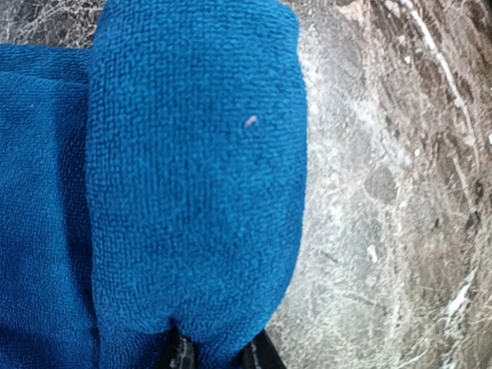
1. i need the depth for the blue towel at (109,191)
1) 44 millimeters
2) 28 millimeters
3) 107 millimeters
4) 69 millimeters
4)
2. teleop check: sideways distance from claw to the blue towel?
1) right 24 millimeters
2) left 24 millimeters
2)
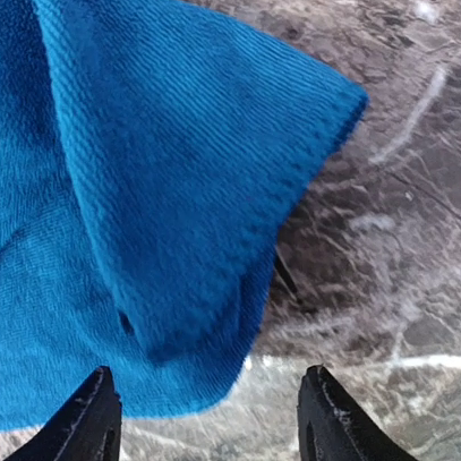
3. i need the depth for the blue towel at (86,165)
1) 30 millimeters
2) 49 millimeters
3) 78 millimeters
3)
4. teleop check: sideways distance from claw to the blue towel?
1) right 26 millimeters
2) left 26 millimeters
2)
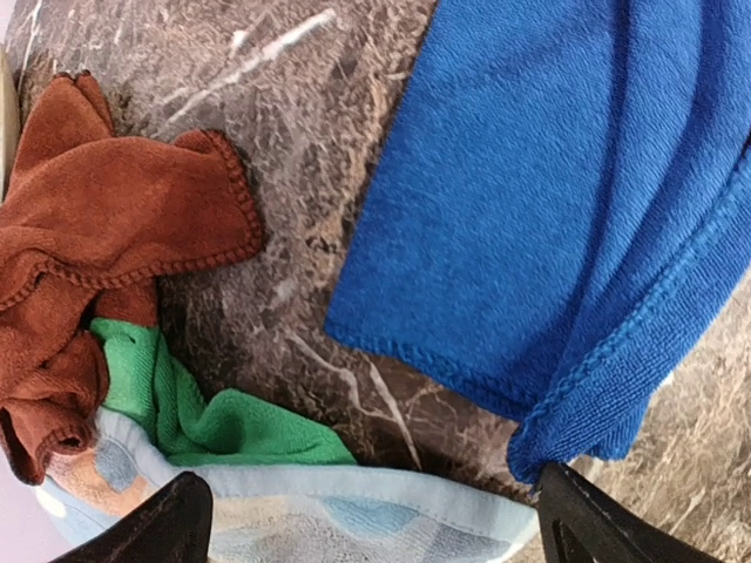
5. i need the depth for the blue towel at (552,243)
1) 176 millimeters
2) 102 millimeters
2)
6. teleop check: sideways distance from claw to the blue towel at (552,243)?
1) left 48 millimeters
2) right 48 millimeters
2)
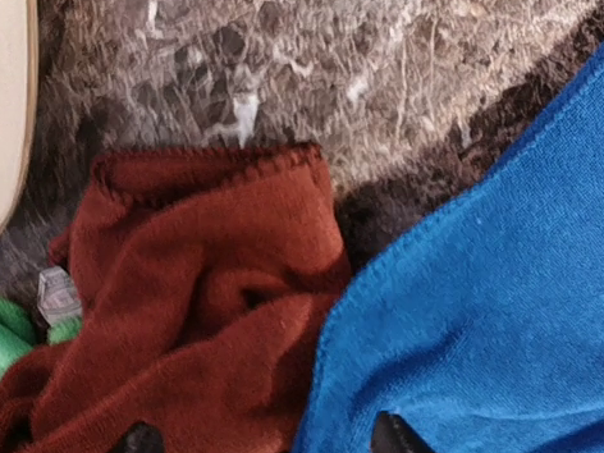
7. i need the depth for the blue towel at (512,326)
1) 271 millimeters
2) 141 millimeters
2)
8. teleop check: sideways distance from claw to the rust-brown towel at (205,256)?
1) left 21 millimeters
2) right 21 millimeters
1)
